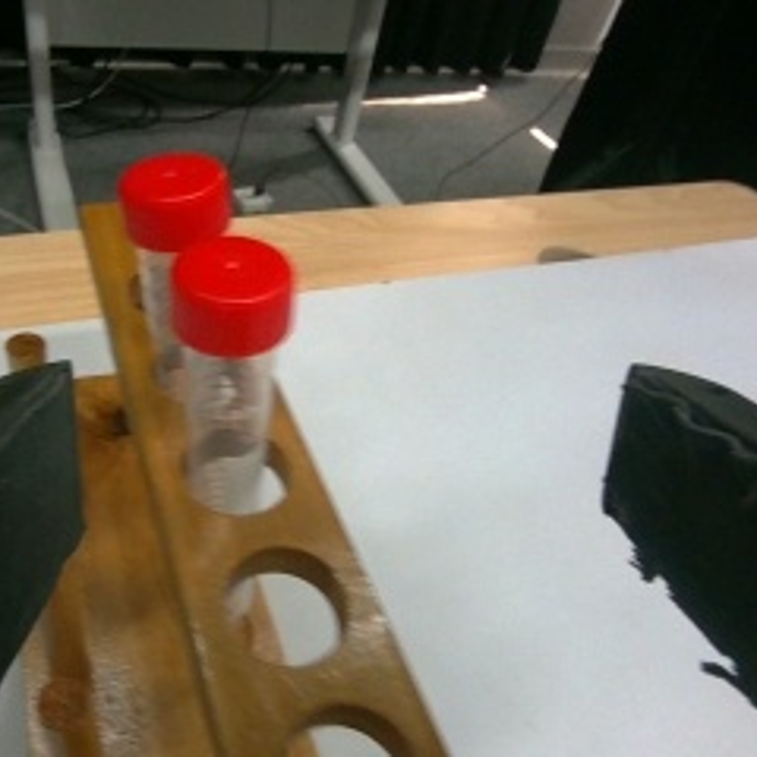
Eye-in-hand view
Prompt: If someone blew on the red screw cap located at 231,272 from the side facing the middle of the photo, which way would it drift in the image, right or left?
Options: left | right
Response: left

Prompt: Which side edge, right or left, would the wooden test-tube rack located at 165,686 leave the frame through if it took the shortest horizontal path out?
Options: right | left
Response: left

